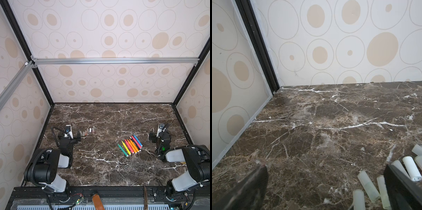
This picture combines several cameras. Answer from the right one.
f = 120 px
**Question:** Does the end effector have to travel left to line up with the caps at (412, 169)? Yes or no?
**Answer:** No.

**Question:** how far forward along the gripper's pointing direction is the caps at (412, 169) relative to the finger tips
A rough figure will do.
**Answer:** Around 2 in.

